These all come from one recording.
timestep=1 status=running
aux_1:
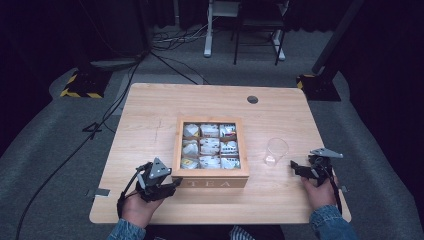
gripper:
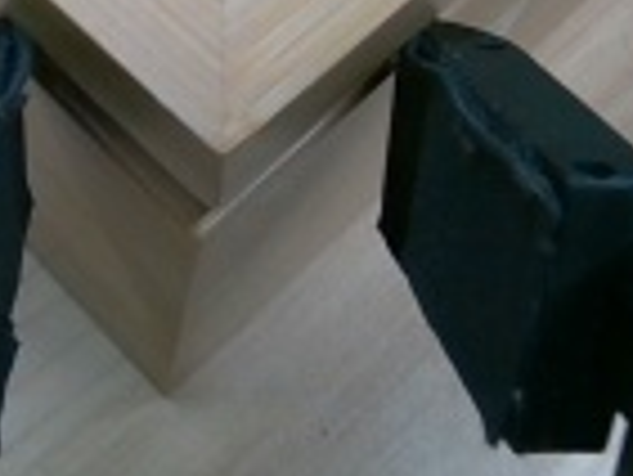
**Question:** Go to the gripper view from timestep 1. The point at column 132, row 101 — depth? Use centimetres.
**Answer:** about 8.3 centimeters

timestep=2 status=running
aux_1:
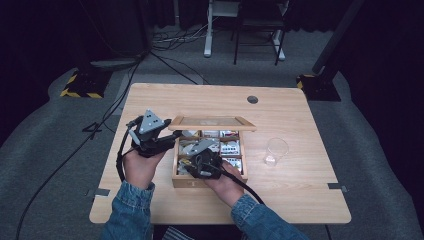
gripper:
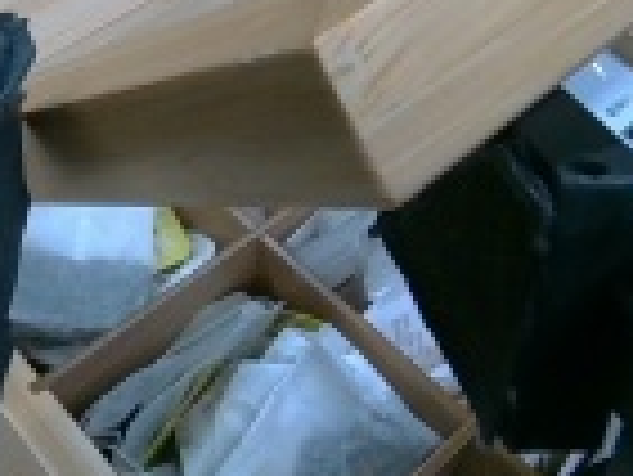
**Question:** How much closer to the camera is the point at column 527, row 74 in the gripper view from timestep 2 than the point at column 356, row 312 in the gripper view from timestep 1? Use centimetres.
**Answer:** 9.0 centimeters

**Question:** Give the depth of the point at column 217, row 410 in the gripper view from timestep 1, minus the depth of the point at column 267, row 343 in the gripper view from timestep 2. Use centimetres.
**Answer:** -8.2 centimeters

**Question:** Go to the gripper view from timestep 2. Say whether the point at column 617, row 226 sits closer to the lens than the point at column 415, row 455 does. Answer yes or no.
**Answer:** yes

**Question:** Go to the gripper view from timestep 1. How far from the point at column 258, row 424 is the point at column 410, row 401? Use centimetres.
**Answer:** about 2.6 centimeters

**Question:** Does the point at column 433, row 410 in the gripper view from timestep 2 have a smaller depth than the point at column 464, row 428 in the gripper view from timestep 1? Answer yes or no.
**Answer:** no

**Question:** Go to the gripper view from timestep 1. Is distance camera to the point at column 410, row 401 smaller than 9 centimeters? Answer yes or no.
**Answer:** no

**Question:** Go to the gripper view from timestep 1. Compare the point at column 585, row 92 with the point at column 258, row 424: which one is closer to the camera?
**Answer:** the point at column 258, row 424

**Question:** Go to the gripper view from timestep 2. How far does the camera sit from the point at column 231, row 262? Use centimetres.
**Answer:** about 25.0 centimeters

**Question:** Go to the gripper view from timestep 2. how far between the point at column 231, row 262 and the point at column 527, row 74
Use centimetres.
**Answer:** about 17.2 centimeters

